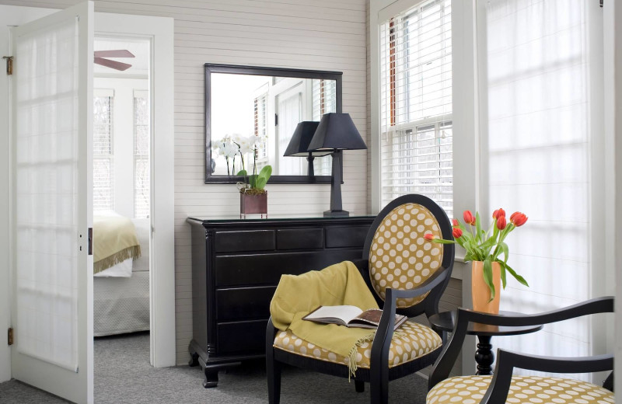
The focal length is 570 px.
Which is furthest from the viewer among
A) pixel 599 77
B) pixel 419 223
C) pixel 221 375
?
pixel 221 375

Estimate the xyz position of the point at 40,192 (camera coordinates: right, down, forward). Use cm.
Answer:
(-155, -6, 326)

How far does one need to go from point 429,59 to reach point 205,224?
1.61m

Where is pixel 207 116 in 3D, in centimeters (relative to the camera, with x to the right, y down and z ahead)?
(-68, -56, 371)

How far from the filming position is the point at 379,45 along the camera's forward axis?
12.7ft

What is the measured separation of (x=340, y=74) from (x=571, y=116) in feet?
6.46

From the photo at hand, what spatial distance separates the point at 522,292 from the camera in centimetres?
260

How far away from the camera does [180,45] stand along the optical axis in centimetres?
369

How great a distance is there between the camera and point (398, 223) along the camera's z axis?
295 centimetres

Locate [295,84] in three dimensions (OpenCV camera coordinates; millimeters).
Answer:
(-110, -810, 3914)

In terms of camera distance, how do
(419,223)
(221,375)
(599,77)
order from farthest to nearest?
1. (221,375)
2. (419,223)
3. (599,77)

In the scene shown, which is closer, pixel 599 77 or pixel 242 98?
pixel 599 77

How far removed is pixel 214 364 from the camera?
3.20 metres

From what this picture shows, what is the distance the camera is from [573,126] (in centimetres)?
230

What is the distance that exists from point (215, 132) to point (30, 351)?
172cm

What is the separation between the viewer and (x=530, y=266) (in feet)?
8.31

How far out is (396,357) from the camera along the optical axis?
7.68 ft

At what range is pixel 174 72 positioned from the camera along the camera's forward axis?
12.1 feet

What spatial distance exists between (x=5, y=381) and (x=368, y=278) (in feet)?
7.41

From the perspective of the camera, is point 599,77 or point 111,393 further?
point 111,393

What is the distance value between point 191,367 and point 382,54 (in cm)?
242

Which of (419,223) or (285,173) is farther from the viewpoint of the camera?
(285,173)

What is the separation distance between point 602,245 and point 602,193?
0.65 ft
